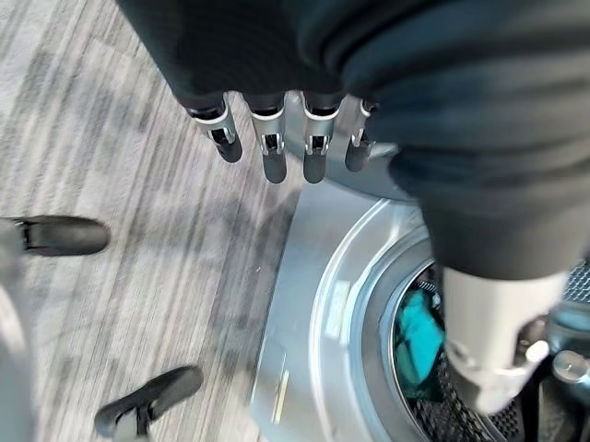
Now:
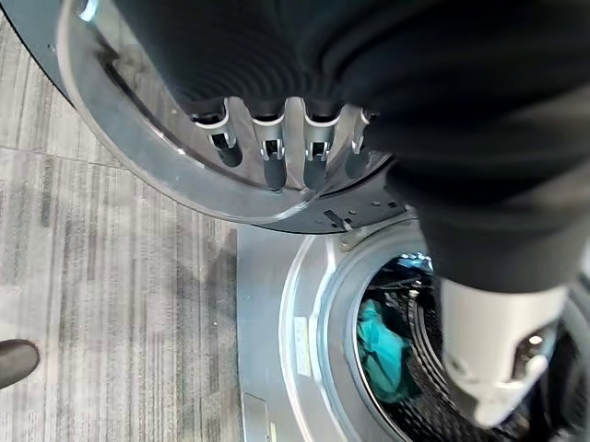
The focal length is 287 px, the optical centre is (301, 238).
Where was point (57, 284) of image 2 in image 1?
[139, 185]
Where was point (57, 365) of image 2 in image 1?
[121, 254]
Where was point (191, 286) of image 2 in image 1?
[246, 228]
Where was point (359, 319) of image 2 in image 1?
[404, 303]
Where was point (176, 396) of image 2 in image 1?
[209, 318]
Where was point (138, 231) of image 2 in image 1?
[215, 163]
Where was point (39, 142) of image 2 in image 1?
hidden
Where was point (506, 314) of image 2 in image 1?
on the gripper
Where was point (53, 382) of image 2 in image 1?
[115, 268]
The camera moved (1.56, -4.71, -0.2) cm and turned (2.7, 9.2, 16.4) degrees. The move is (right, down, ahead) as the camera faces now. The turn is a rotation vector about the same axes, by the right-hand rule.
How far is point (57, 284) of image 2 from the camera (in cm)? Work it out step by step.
In image 1: (139, 185)
Lens distortion: small
With the camera's turn undone = (139, 185) rotated by (-2.7, -9.2, -16.4) degrees = (65, 254)
Shift in y = 254 - 284 = -30 px
Pixels from centre = 254 - 238 = 16 px
Depth = (focal length · move down - pixels from centre · move ahead) / shift = (287 · (-4.71) - 16 · (-0.2)) / (-30) = (-1351.77 - (-3.2)) / (-30) = -1348.57 / (-30) = 45.0 cm
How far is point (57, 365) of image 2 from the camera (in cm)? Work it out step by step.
In image 1: (121, 254)
Lens distortion: small
With the camera's turn undone = (121, 254) rotated by (-2.7, -9.2, -16.4) degrees = (64, 334)
Shift in y = 334 - 365 = -31 px
Pixels from centre = 334 - 238 = 96 px
Depth = (focal length · move down - pixels from centre · move ahead) / shift = (287 · (-4.71) - 96 · (-0.2)) / (-31) = (-1351.77 - (-19.2)) / (-31) = -1332.57 / (-31) = 43.0 cm
